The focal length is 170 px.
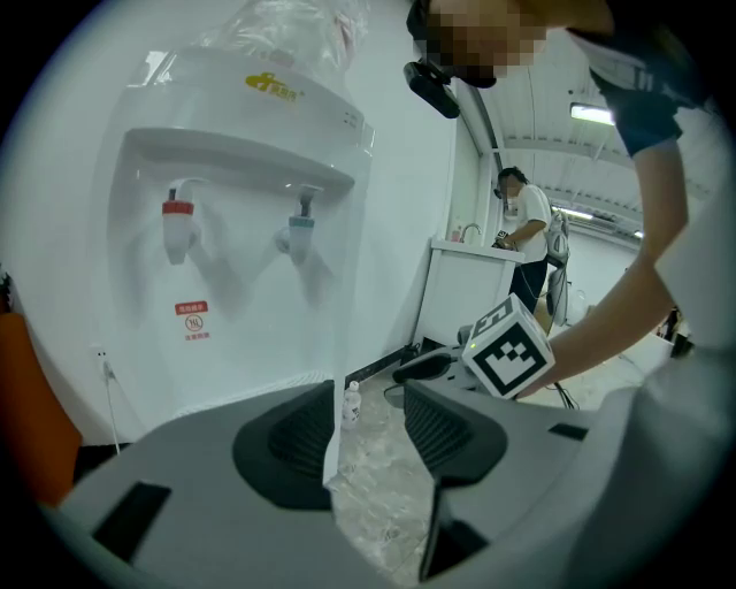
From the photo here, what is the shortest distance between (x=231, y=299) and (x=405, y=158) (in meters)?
0.86

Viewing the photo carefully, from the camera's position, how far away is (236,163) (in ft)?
0.38

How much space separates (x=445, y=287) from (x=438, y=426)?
1025 mm

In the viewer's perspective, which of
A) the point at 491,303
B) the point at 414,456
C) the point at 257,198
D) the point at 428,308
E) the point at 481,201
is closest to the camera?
the point at 257,198

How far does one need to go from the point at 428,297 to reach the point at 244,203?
104.1 centimetres

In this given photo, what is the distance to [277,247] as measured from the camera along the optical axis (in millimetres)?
186

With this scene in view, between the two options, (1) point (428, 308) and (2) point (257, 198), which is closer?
(2) point (257, 198)

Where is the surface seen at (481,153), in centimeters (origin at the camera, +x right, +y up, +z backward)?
(176.6, 225.4, -197.3)

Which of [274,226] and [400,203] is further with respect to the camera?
[400,203]

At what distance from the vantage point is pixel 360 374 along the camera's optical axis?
0.84m

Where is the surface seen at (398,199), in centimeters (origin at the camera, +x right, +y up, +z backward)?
(13.1, 42.8, -69.7)

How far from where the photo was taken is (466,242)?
1351 mm

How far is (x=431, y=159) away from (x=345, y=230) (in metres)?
0.99

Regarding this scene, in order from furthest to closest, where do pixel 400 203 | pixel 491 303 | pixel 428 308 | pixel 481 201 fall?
1. pixel 481 201
2. pixel 428 308
3. pixel 491 303
4. pixel 400 203

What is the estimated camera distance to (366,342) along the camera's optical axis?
0.80m

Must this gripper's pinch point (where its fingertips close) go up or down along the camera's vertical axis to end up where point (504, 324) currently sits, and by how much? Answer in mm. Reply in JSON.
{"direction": "up", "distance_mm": 29}

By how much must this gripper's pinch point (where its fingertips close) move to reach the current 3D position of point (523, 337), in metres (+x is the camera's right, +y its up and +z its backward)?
(0.126, 0.018, -0.009)

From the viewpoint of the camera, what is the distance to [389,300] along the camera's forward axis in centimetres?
84.3

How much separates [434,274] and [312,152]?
98.0 cm

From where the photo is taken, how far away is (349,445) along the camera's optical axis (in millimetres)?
510

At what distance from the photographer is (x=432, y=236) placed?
1006 mm

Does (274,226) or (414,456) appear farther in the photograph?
(414,456)

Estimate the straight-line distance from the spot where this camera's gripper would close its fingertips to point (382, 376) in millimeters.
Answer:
923

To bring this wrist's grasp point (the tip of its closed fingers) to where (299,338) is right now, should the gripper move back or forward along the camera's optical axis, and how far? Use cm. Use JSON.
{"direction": "forward", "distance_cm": 12.6}

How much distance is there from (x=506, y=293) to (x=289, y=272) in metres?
1.00

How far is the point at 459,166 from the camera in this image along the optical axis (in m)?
1.46

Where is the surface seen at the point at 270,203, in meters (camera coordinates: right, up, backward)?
(-0.108, 0.104, -0.164)
